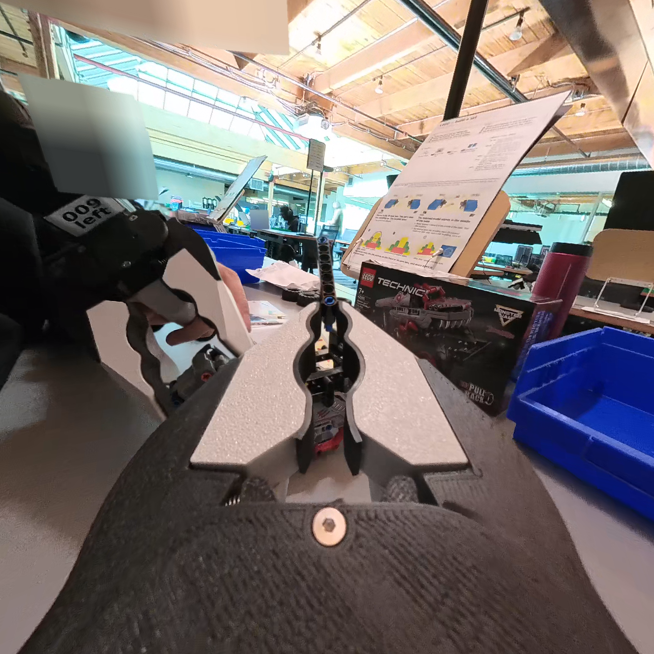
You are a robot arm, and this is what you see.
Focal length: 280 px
- pixel 11,547 depth from viewpoint: 14.9 centimetres
- pixel 598,418 camera distance: 36.1 centimetres
- distance from pixel 153,376 to pixel 190,421: 12.0 centimetres
- direct distance pixel 11,547–pixel 598,418: 55.9 centimetres
